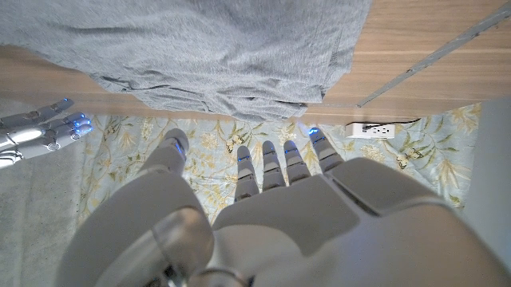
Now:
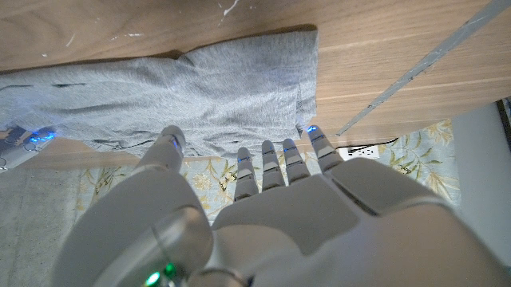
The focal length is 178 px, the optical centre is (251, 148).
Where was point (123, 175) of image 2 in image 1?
[131, 127]
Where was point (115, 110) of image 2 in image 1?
[129, 35]
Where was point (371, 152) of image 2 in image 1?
[387, 131]
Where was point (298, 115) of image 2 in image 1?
[330, 69]
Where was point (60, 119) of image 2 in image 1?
[68, 40]
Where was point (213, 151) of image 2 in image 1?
[225, 108]
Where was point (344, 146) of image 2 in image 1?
[359, 121]
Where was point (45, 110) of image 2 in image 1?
[51, 25]
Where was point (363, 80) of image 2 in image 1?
[418, 30]
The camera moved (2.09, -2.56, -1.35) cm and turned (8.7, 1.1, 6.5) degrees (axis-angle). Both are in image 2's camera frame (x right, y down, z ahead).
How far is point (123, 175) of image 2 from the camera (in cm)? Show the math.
Match in image 1: (131, 127)
Lens distortion: small
Without the rotation = (131, 127) rotated by (-8.7, -1.1, -6.5) degrees = (126, 168)
Shift in y = 168 - 175 = -7 px, too small to triangulate
Estimated depth ≈ 89.7 cm
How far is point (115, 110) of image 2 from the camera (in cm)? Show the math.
Match in image 1: (129, 35)
Lens distortion: small, but non-square pixels can throw off triangulation
Estimated depth ≈ 23.4 cm
